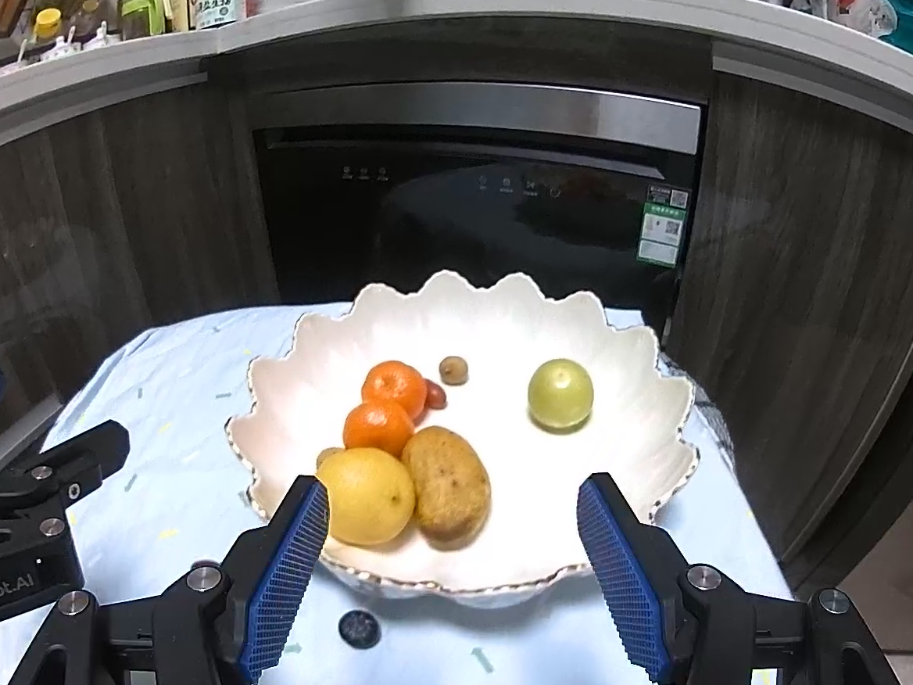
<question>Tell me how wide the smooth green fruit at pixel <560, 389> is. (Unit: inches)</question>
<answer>1.8 inches.</answer>
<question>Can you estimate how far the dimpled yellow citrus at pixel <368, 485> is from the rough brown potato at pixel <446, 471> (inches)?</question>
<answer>2.0 inches.</answer>
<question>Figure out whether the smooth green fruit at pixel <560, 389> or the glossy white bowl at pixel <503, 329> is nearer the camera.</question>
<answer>The smooth green fruit.</answer>
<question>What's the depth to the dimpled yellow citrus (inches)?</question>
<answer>9.2 inches.</answer>
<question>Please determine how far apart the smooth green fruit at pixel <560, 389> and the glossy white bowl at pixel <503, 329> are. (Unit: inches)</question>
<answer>3.7 inches.</answer>
